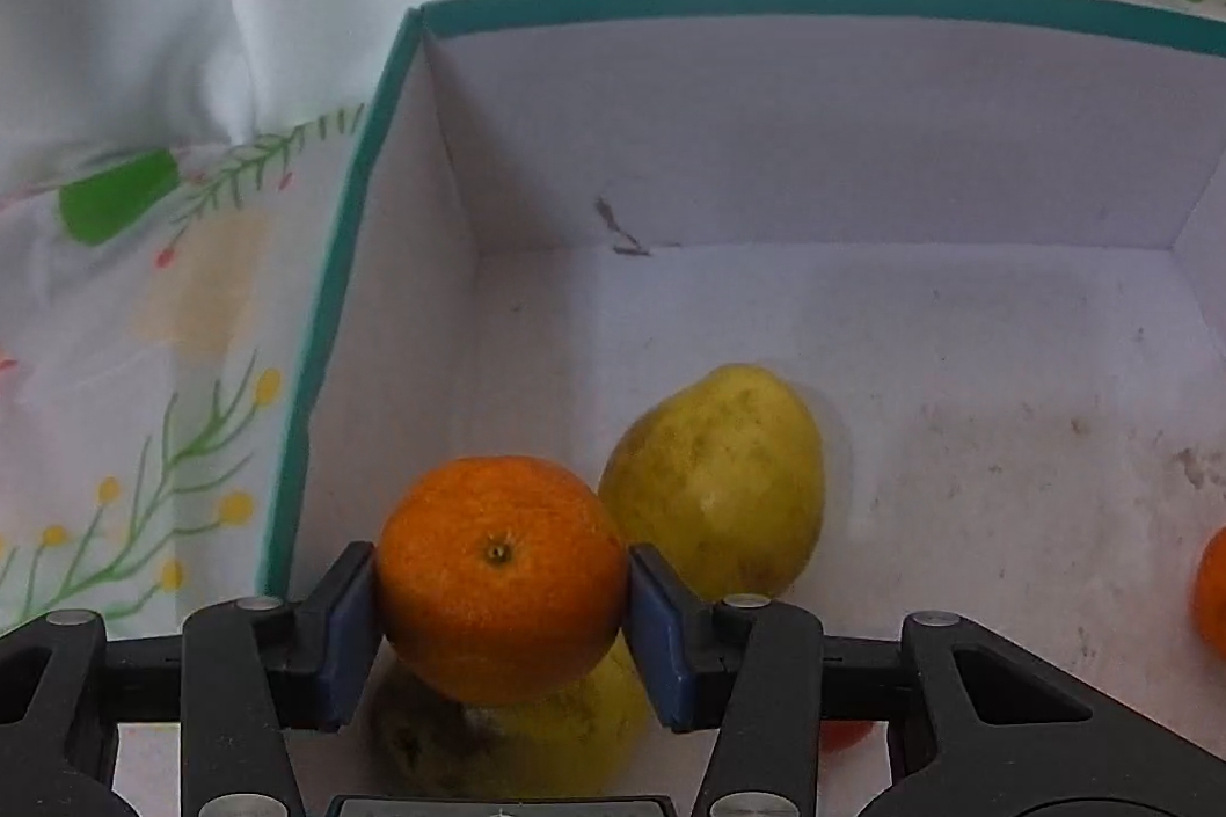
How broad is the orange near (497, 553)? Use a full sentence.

The orange near (497, 553) has a width of 3.9 centimetres.

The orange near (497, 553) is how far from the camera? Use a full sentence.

By my estimate, the orange near (497, 553) is 12.7 centimetres from the camera.

